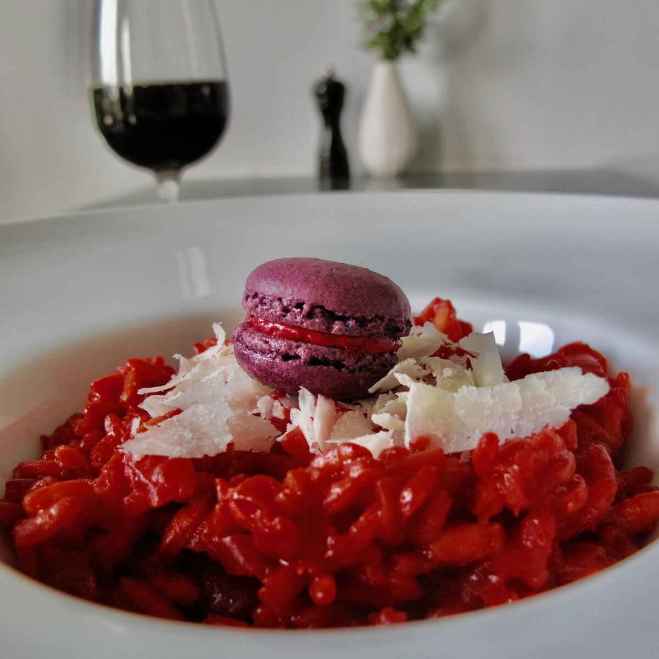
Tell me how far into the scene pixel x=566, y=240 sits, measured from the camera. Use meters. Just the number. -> 0.354
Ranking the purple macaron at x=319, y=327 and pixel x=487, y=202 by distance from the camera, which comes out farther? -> pixel x=487, y=202
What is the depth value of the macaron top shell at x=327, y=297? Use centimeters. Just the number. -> 25.7
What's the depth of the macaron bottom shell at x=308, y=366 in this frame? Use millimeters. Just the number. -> 262
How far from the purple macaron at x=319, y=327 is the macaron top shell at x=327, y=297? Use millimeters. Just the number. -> 8
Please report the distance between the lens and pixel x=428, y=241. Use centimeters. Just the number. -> 37.1
